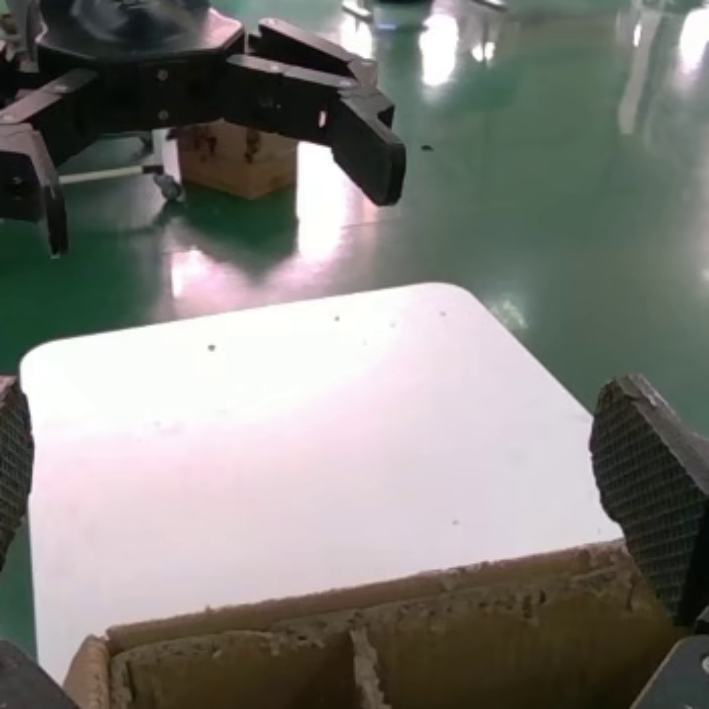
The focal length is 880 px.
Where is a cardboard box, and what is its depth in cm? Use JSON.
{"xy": [239, 162], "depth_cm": 298.6}
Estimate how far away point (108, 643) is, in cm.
36.5
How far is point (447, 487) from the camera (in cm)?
83.9
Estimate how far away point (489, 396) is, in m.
0.957
